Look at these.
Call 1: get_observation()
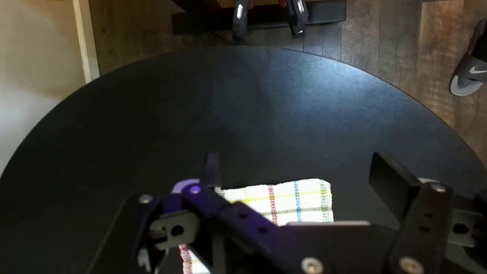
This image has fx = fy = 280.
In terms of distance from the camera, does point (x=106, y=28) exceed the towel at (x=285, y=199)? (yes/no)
Yes.

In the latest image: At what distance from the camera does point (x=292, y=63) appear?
Roughly 44.6 centimetres.

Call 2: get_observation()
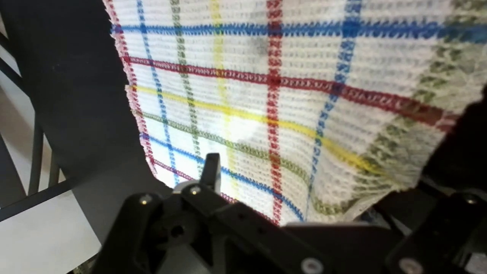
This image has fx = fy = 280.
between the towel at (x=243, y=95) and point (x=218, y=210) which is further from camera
The towel at (x=243, y=95).

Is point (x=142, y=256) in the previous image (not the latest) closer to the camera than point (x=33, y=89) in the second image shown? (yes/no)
Yes.

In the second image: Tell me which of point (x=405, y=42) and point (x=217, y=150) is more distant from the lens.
Point (x=217, y=150).

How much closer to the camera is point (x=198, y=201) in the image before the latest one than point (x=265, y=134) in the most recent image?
8.5 centimetres.

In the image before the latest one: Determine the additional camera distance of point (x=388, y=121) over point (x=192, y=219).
Roughly 33.5 centimetres.

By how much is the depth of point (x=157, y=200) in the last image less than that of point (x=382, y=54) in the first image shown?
103.0 centimetres.

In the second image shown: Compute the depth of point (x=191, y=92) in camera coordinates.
Roughly 22.7 centimetres.

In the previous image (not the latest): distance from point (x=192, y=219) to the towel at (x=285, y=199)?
Roughly 39.2 centimetres.

